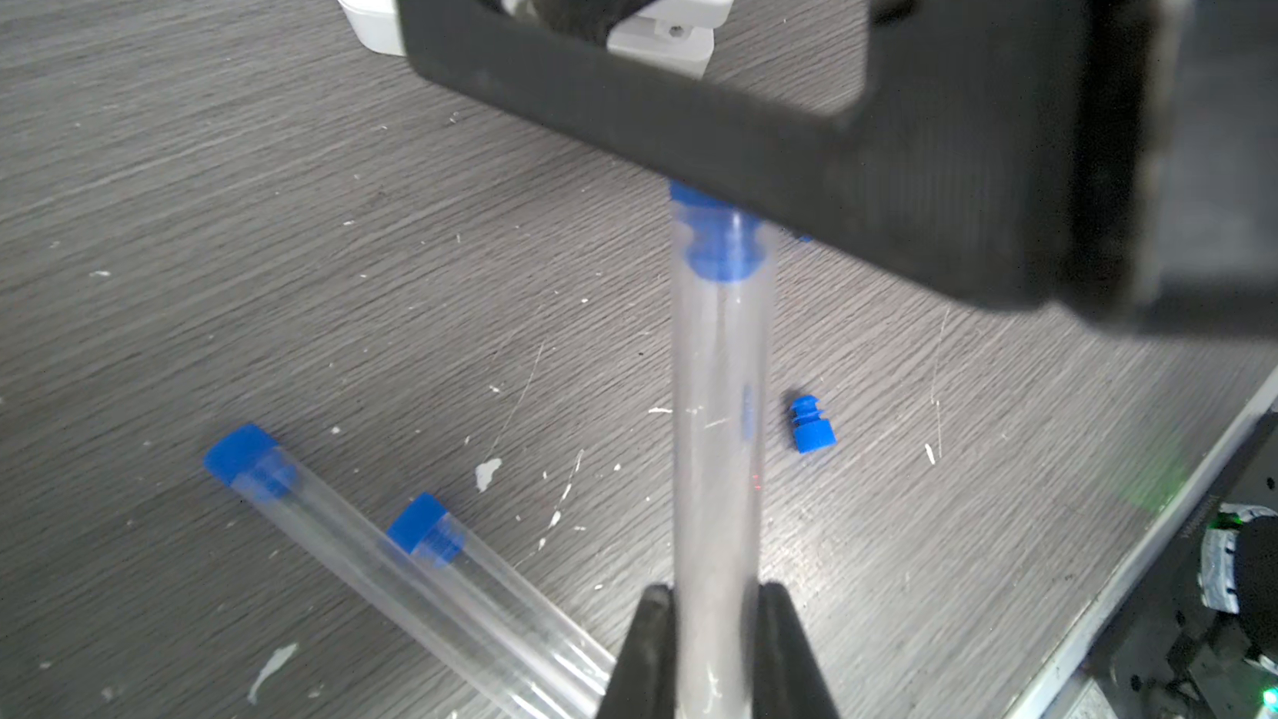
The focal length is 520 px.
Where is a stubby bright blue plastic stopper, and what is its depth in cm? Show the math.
Location: (412, 531)
Edge pixels: (404, 510), (452, 558)
Size in the image = √((452 - 404)² + (558 - 510)²) = 68 px
True size ≈ 2.1 cm
Depth = focal length · true size / size in the image = 520 · 2.1 / 68 = 16.1 cm
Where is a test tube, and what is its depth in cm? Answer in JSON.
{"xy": [484, 637], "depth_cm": 17.1}
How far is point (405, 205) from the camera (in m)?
0.195
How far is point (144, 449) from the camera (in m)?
0.157
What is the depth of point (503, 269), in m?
0.200
